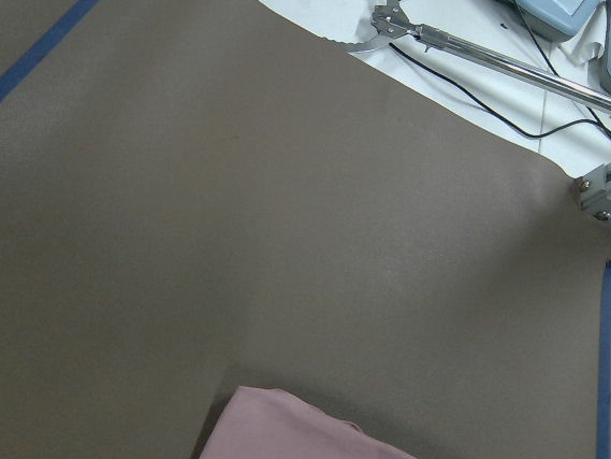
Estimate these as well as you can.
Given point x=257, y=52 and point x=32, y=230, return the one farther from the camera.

point x=257, y=52

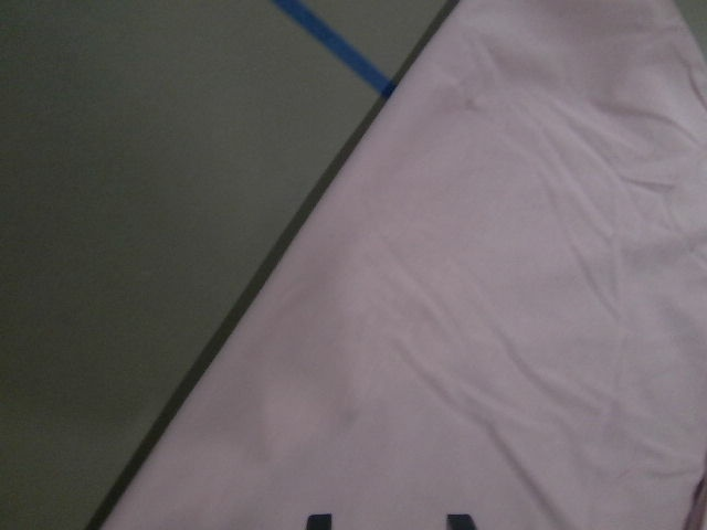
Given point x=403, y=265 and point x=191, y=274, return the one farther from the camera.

point x=403, y=265

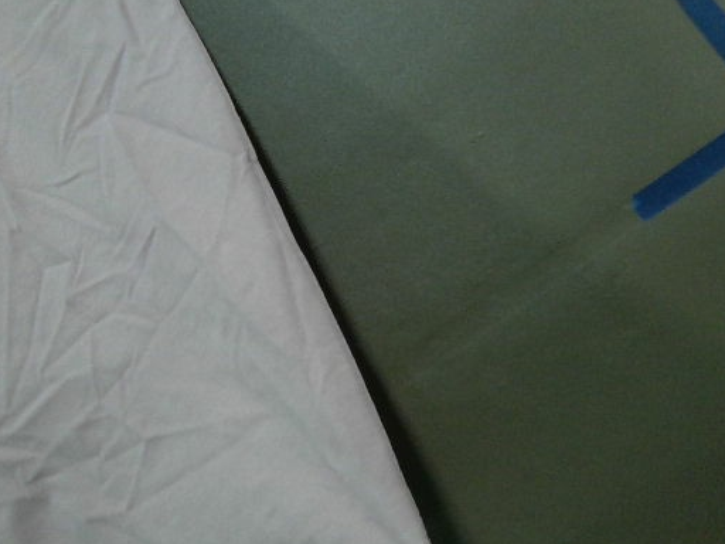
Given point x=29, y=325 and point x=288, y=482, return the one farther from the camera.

point x=29, y=325

